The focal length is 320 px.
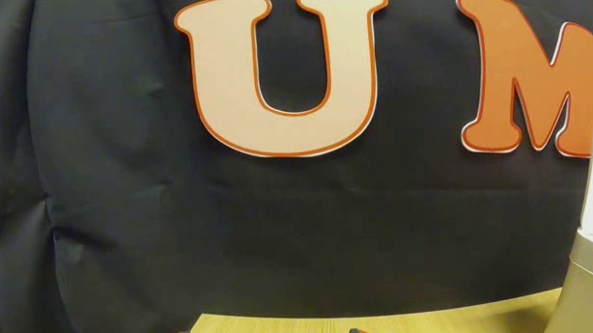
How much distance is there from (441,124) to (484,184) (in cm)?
14.4

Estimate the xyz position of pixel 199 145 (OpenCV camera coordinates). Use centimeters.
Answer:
(-15.6, -4.2, 48.2)

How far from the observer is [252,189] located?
0.494 m

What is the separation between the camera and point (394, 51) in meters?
0.414

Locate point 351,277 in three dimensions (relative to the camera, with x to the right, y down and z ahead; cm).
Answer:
(10.6, 23.3, 53.8)

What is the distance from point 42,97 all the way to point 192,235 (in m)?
0.381

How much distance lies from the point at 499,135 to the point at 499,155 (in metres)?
0.040

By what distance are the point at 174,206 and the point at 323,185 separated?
0.262 m

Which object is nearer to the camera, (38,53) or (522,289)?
(38,53)

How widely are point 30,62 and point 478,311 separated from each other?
1008 millimetres

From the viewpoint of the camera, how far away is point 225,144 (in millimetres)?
474

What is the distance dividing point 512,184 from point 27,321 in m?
0.847

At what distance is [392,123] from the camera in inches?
17.50

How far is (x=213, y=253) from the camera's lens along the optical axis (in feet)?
1.760

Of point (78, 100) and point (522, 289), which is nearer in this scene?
point (78, 100)

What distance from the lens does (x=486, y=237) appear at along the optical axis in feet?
1.611

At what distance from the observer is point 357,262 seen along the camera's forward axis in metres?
0.525

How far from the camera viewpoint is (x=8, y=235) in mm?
285

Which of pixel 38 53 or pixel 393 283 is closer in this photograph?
pixel 38 53

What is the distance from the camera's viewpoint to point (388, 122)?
44.5 cm

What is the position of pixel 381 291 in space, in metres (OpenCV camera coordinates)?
(0.171, 0.271, 0.544)
